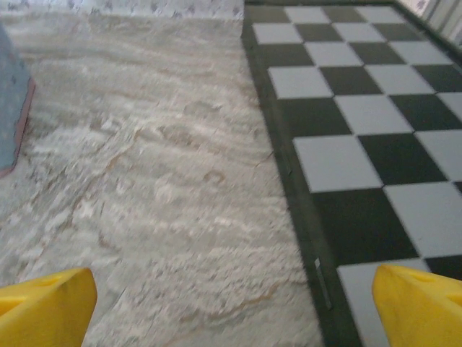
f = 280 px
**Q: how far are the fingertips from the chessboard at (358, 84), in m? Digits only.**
0.181

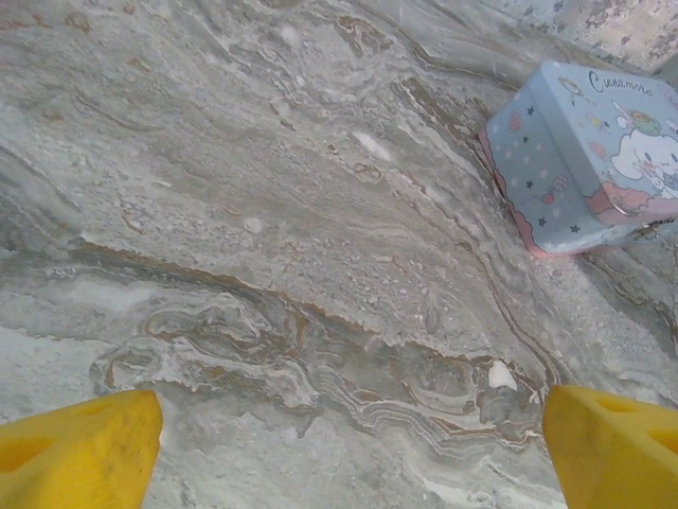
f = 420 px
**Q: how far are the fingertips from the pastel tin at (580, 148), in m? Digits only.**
0.259

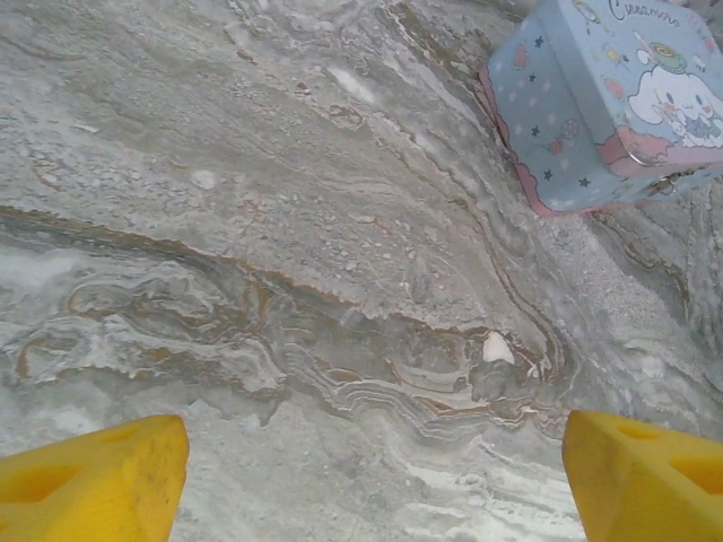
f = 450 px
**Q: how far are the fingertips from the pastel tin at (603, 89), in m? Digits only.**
0.245

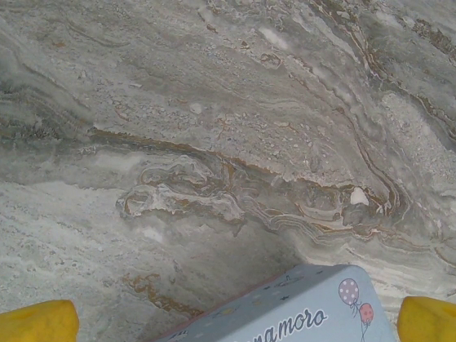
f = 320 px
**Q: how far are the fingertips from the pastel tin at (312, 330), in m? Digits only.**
0.127

